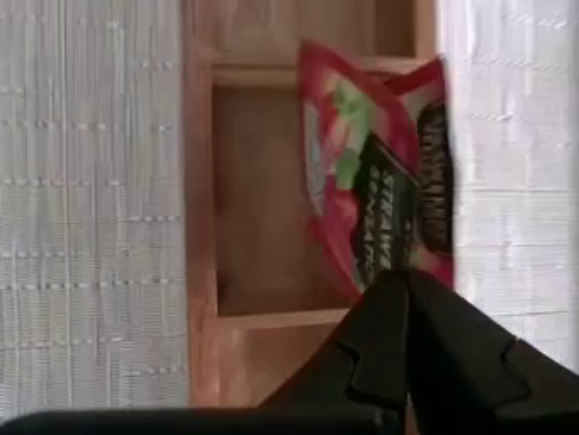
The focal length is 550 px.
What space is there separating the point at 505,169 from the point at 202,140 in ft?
0.466

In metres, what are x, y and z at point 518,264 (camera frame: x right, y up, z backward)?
(0.103, -0.021, -0.239)

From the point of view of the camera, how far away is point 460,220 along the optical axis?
9.13 inches

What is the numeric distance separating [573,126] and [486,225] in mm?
65

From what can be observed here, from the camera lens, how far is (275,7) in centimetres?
20.2

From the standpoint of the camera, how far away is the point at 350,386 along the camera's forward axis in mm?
62

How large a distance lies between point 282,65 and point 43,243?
10.4 cm

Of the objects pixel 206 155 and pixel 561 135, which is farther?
pixel 561 135

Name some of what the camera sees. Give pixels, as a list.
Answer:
- red tea packet (379, 170)

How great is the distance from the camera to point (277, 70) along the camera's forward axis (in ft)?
0.567

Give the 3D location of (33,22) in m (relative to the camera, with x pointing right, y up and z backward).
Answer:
(-0.086, 0.066, -0.196)

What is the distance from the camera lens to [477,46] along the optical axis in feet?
0.754

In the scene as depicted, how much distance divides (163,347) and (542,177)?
176mm

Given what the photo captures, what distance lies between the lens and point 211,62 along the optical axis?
0.161m

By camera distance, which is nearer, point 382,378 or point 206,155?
point 382,378

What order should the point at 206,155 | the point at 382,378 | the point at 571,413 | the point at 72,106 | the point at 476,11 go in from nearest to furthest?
the point at 571,413 < the point at 382,378 < the point at 206,155 < the point at 72,106 < the point at 476,11

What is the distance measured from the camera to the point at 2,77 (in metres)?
0.195

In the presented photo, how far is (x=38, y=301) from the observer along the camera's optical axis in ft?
0.662
